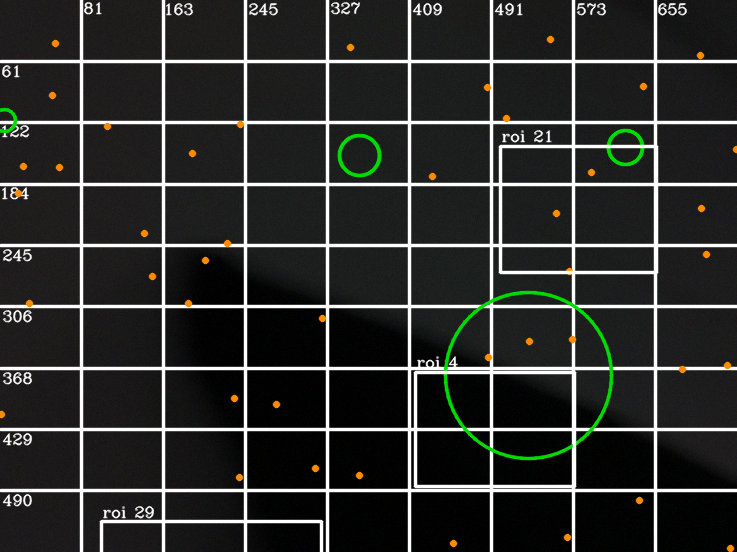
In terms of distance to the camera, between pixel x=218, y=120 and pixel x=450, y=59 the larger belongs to pixel x=450, y=59.
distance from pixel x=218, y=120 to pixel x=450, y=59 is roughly 28 cm
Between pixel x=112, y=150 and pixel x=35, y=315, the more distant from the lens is pixel x=112, y=150.
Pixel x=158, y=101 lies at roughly 37 cm from the camera.
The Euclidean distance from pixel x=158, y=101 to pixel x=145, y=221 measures 8 cm.
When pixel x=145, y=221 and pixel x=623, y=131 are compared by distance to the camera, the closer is pixel x=145, y=221.
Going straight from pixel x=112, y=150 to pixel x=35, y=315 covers 10 cm.
